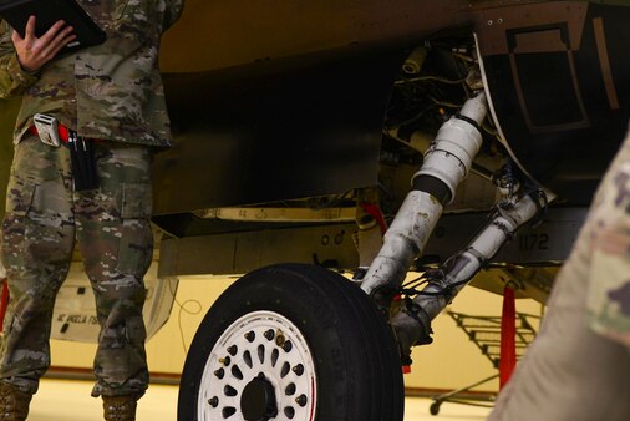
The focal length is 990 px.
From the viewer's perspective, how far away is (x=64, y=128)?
2933 millimetres

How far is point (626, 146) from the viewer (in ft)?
3.02

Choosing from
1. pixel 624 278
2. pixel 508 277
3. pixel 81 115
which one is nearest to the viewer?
pixel 624 278

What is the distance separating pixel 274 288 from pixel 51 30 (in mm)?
1068

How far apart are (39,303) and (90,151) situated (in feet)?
1.57

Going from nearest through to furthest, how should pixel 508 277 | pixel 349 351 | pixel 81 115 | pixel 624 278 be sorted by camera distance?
pixel 624 278, pixel 349 351, pixel 81 115, pixel 508 277

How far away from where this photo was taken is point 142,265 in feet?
9.52

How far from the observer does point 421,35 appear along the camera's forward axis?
9.13 ft

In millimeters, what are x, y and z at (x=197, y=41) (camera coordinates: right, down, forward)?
(-414, -599, 3528)

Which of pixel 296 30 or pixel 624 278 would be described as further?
pixel 296 30

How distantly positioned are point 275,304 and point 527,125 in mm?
814

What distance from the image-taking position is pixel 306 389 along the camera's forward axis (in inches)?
95.0

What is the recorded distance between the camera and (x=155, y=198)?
3.40 meters

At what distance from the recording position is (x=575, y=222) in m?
2.96

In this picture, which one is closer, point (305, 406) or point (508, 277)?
point (305, 406)

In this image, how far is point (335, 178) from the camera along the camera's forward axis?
2.72m

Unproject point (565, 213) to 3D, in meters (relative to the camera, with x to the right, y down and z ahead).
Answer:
(0.77, 0.01, 3.00)

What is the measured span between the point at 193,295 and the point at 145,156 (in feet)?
29.7

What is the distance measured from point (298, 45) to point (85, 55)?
653 mm

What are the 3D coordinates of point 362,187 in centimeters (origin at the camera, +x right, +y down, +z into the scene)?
(14, -6, 275)

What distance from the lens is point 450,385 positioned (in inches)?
479

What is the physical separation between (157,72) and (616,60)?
4.58ft
